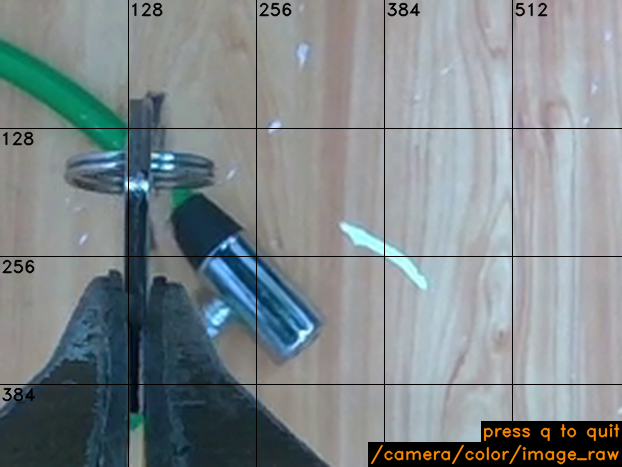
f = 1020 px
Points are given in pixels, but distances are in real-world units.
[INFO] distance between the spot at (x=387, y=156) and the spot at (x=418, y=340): 0.060 meters
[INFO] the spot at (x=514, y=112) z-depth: 0.343 meters
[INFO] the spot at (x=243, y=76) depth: 0.342 meters
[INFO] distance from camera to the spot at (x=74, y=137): 0.340 meters
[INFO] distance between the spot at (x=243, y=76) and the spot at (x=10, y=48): 0.080 meters
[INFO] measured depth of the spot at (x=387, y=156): 0.341 meters
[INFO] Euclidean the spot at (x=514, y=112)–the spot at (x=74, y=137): 0.146 meters
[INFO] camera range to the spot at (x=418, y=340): 0.338 meters
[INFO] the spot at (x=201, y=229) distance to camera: 0.321 meters
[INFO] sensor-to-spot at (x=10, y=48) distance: 0.333 meters
